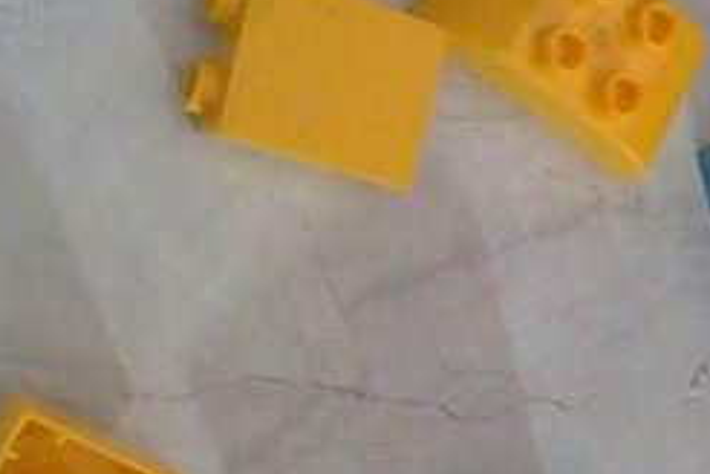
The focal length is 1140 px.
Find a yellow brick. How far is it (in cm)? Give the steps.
Position in the image: (327, 79)
Endpoints: (224, 41), (431, 104)
Apparent size = √((431 − 224)² + (104 − 41)²) = 216 px
Real size ≈ 4.0 cm
Depth = focal length × real size ÷ apparent size = 1140 × 4.0 ÷ 216 = 21.1 cm
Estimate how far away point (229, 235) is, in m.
0.215
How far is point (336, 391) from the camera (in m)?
0.231
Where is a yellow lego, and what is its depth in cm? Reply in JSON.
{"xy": [544, 13], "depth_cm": 21.9}
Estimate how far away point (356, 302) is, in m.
0.231
